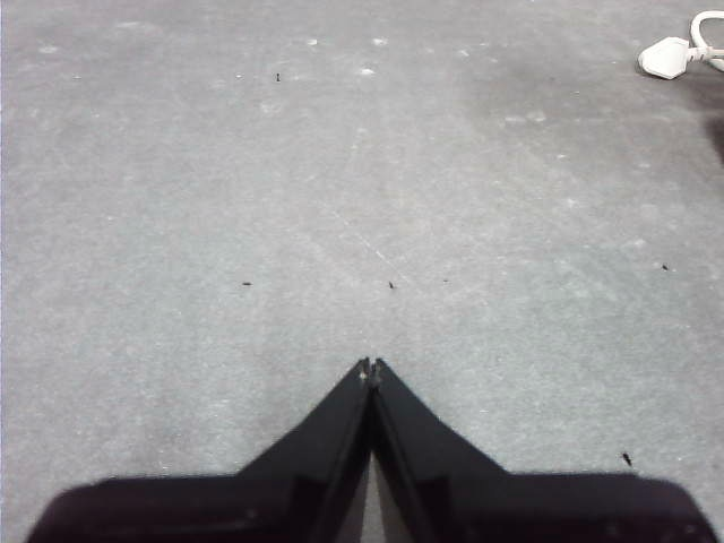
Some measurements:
the depth at the spot at pixel (689, 198)?
(A) 47.6 centimetres
(B) 31.9 centimetres
(B)
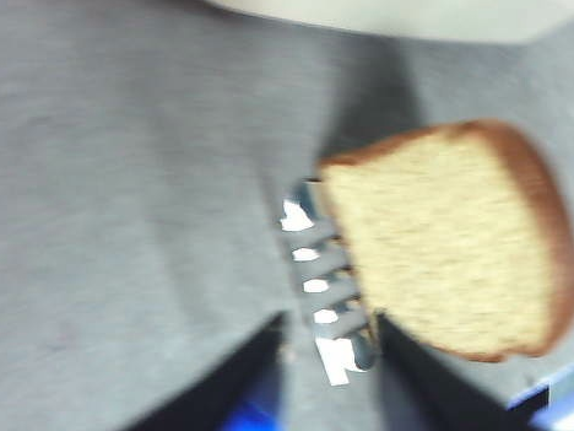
the depth at the spot at pixel (505, 55)?
(A) 36.5 centimetres
(B) 95.1 centimetres
(C) 58.9 centimetres
(A)
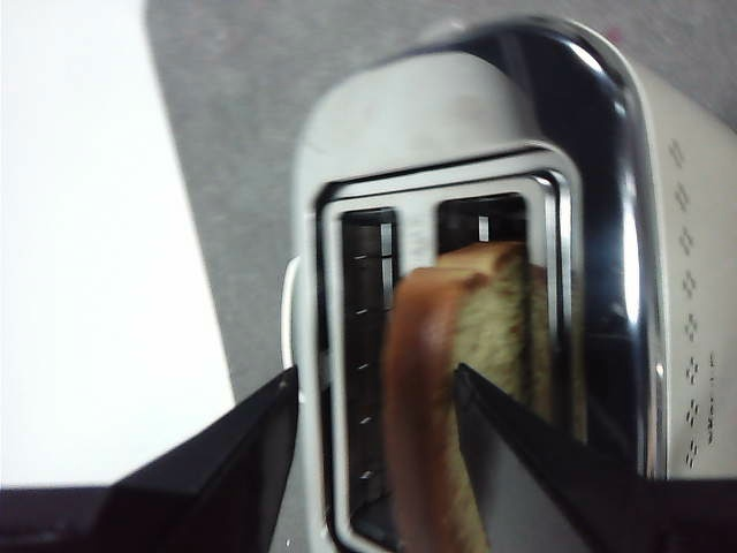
the depth at the spot at pixel (174, 216)?
(A) 213.3 centimetres
(B) 38.3 centimetres
(C) 120.3 centimetres
(D) 67.8 centimetres
(D)
